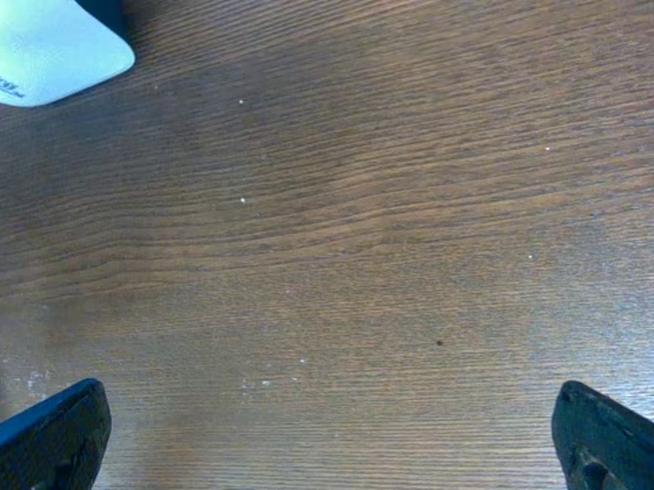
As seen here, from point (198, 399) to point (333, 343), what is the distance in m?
0.085

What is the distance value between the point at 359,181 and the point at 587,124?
0.099 meters

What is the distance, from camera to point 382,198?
0.207m

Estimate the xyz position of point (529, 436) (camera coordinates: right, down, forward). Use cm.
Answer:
(9.1, 8.6, 19.7)

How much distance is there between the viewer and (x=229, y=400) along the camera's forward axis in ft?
0.773

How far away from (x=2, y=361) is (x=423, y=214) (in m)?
0.274

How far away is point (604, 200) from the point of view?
183 millimetres

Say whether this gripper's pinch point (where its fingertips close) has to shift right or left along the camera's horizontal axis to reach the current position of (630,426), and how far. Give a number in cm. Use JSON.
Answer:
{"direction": "right", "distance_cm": 5.0}

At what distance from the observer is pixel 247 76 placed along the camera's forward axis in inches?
8.69

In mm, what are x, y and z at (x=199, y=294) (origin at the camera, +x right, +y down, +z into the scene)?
(-68, 27, 236)

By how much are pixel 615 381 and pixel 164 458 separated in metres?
0.232

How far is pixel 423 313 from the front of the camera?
8.10 inches

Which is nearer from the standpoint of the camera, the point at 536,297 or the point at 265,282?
the point at 536,297

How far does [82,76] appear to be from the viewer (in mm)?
227

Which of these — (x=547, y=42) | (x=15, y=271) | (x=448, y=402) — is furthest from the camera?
(x=15, y=271)

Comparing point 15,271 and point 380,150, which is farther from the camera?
point 15,271

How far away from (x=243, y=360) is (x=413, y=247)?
0.349ft

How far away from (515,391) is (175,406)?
6.97 inches

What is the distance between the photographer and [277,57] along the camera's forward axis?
0.216 m

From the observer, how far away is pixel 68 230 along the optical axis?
0.256 metres

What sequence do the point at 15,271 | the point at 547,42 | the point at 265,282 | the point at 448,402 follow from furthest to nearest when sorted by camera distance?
the point at 15,271 > the point at 265,282 > the point at 448,402 > the point at 547,42

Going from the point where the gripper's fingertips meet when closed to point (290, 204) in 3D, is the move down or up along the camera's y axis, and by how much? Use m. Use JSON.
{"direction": "up", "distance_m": 0.054}

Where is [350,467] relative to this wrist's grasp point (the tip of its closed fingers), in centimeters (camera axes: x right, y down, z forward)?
(1.2, 7.7, 12.5)

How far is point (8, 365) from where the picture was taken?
275mm

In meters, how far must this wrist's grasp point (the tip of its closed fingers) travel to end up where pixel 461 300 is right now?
0.123

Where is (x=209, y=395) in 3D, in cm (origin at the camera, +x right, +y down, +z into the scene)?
(-6.4, 8.1, 23.9)

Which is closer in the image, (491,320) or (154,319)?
(491,320)
